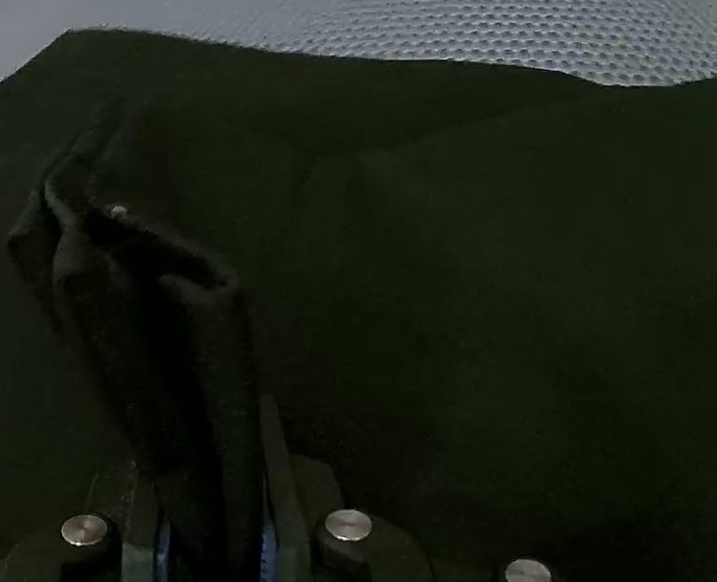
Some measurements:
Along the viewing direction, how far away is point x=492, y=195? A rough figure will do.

16 cm.

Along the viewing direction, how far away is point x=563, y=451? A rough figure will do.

13 cm.

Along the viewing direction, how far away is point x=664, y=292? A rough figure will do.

14 cm.

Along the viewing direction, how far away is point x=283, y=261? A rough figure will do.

16 cm.

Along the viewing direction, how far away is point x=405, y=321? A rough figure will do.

15 cm.

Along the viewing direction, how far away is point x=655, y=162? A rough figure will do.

16 cm.

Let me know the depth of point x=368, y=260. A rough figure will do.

16 cm.

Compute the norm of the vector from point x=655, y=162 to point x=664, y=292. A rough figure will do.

4 cm.

